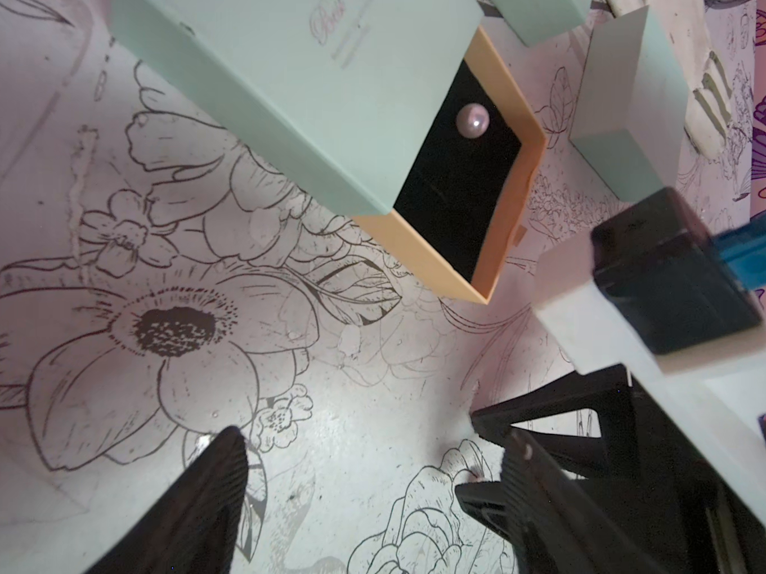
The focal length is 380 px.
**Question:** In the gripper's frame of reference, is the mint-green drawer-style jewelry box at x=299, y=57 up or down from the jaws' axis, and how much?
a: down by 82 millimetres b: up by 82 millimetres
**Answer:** b

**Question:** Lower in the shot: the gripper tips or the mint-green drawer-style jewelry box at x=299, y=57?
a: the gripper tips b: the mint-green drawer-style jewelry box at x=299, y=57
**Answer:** a

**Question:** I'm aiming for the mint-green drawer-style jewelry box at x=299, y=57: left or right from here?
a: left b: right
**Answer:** a

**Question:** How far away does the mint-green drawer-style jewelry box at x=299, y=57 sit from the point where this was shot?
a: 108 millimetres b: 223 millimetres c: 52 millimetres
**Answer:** a

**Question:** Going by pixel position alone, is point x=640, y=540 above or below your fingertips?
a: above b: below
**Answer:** b

